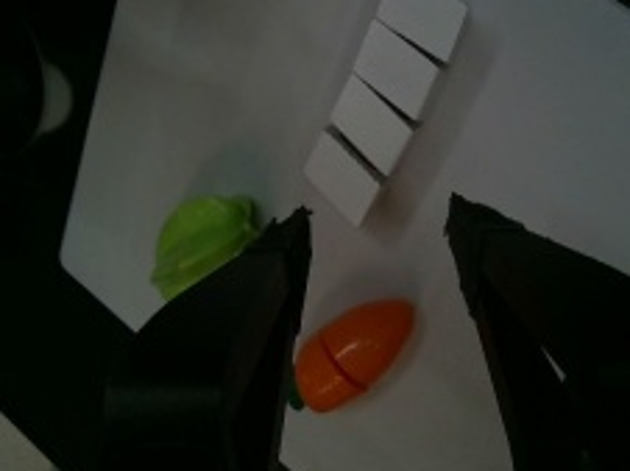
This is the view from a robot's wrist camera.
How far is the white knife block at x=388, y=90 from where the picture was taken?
I'd estimate 204 millimeters.

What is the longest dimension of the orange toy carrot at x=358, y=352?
73 millimeters end to end.

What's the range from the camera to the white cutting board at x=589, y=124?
Roughly 215 millimeters from the viewpoint.

